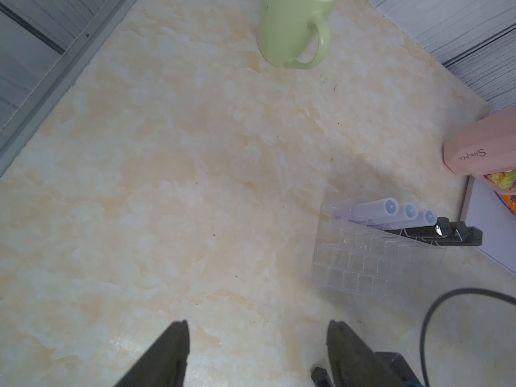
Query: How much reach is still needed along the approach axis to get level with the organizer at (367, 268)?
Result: Approximately 169 millimeters
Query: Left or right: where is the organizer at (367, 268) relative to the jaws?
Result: Right
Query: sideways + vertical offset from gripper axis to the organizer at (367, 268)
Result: 160 millimeters right and 122 millimeters down
